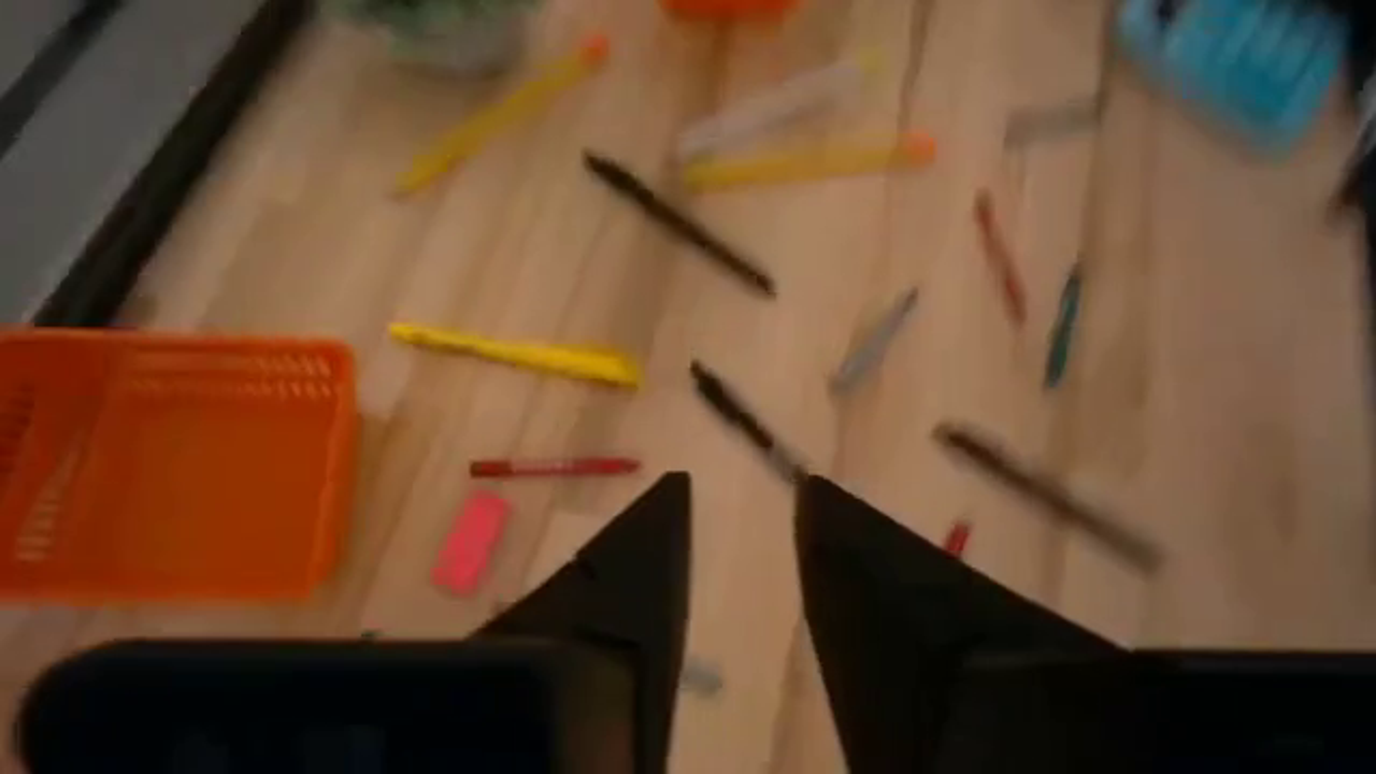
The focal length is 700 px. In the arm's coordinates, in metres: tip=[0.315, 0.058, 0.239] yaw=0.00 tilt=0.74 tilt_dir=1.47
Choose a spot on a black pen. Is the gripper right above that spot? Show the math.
Black pen: at (605, 168)
Where the gripper would land: (670, 623)
Gap right in the picture ≈ -0.044 m
Gap up in the picture ≈ 0.262 m
Picture right, in the arm's axes = (cos(yaw), sin(yaw)) = (cos(0.00), sin(0.00)) = (1.000, 0.000)
Picture up, in the arm's axes = (-sin(yaw), cos(yaw)) = (0.000, 1.000)
Move = gap right · picture right + gap up · picture up = -0.044 · (1.000, 0.000) + 0.262 · (0.000, 1.000) = (-0.044, 0.262) m
Target = tip + move = (0.315, 0.058) + (-0.044, 0.262) = (0.271, 0.320) m
Length of the move = √((-0.044)² + 0.262²) = 0.266 m
Lined up (within 0.02 m)? 0.266 ≥ 0.02, so no
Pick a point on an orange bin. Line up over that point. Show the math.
Orange bin: at (179, 437)
Where the gripper would land: (670, 623)
Gap right in the picture ≈ -0.245 m
Gap up in the picture ≈ 0.084 m
Picture right, in the arm's axes = (cos(yaw), sin(yaw)) = (cos(0.00), sin(0.00)) = (1.000, 0.000)
Picture up, in the arm's axes = (-sin(yaw), cos(yaw)) = (0.000, 1.000)
Move = gap right · picture right + gap up · picture up = -0.245 · (1.000, 0.000) + 0.084 · (0.000, 1.000) = (-0.245, 0.084) m
Target = tip + move = (0.315, 0.058) + (-0.245, 0.084) = (0.070, 0.142) m
Length of the move = √((-0.245)² + 0.084²) = 0.259 m
Already lined up (within 0.02 m)? 0.259 ≥ 0.02, so no
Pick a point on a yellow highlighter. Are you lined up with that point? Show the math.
Yellow highlighter: at (585, 364)
Where the gripper would land: (670, 623)
Gap right in the picture ≈ -0.048 m
Gap up in the picture ≈ 0.131 m
Picture right, in the arm's axes = (cos(yaw), sin(yaw)) = (cos(0.00), sin(0.00)) = (1.000, 0.000)
Picture up, in the arm's axes = (-sin(yaw), cos(yaw)) = (0.000, 1.000)
Move = gap right · picture right + gap up · picture up = -0.048 · (1.000, 0.000) + 0.131 · (0.000, 1.000) = (-0.048, 0.131) m
Target = tip + move = (0.315, 0.058) + (-0.048, 0.131) = (0.267, 0.189) m
Length of the move = √((-0.048)² + 0.131²) = 0.140 m
Lined up (within 0.02 m)? 0.140 ≥ 0.02, so no
